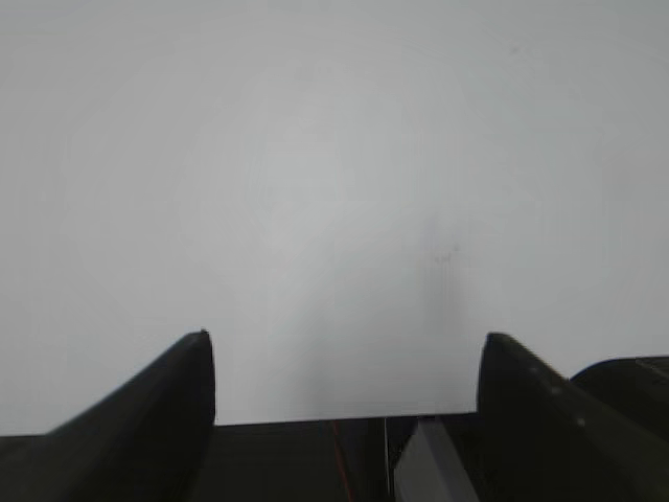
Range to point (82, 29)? Roughly 28cm.
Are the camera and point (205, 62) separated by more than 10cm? Yes.
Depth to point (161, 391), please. Roughly 9cm.
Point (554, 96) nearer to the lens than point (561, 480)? No.
